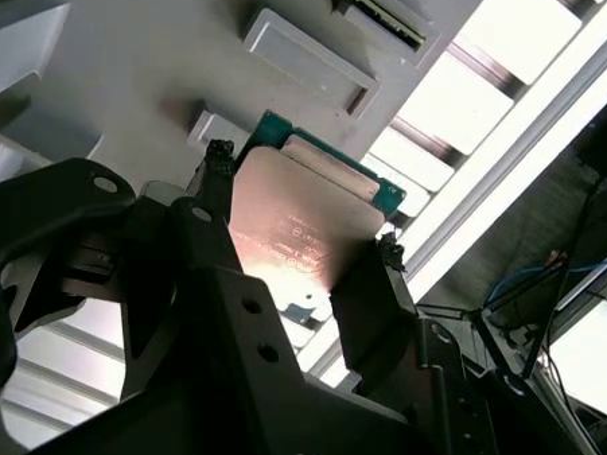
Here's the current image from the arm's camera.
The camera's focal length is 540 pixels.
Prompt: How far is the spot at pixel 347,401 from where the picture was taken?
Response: 9 centimeters

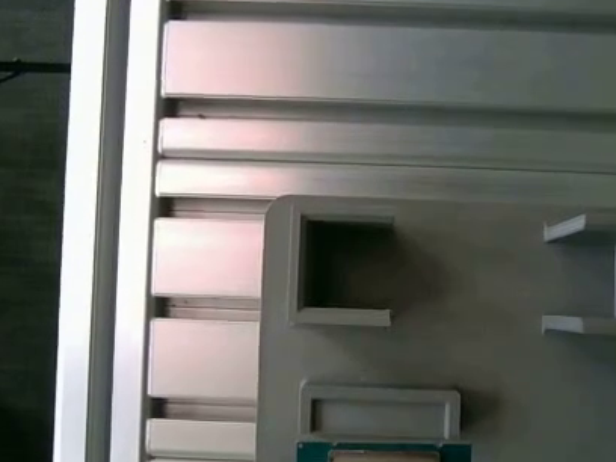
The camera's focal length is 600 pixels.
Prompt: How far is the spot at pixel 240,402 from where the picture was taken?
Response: 23 centimeters

